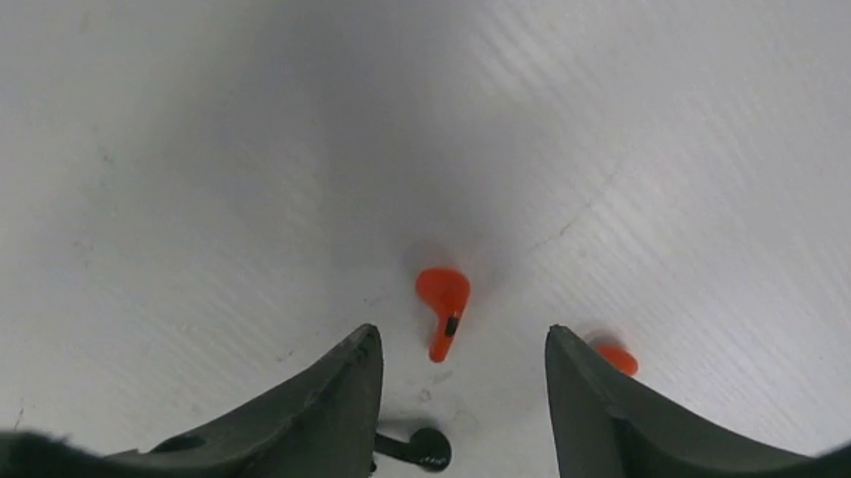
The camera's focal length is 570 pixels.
**How much reach is still needed along the approach axis to get level with the small orange earbud at (443, 288)?**
1.0 in

